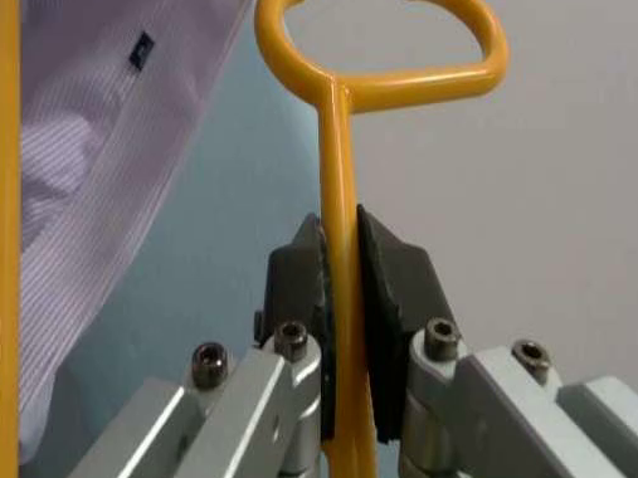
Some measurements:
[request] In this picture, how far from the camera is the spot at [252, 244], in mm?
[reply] 487 mm
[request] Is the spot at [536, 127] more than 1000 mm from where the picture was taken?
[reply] No
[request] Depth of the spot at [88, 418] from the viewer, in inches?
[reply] 17.8 in
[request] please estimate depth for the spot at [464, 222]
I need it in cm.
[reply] 62.0 cm
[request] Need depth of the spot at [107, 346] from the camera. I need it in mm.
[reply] 464 mm
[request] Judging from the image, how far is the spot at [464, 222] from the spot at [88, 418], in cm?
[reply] 53.9 cm
